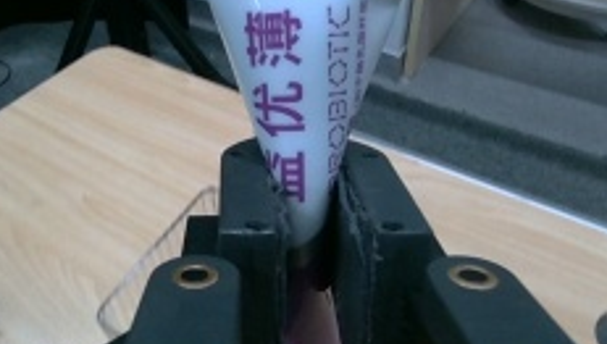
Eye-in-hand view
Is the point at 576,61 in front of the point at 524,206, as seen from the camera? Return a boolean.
false
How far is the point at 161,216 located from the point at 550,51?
Just about 1.53 meters.
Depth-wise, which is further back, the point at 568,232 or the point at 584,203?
The point at 584,203 sits farther back.
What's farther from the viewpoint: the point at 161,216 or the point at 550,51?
I think the point at 550,51.
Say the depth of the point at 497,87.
About 1.56 meters from the camera.
